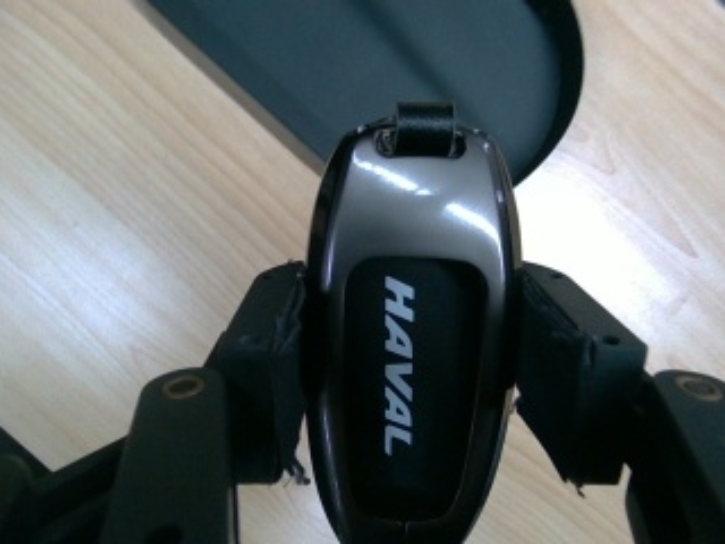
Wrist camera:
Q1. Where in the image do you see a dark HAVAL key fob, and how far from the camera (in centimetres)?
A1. column 408, row 341, 9.2 cm

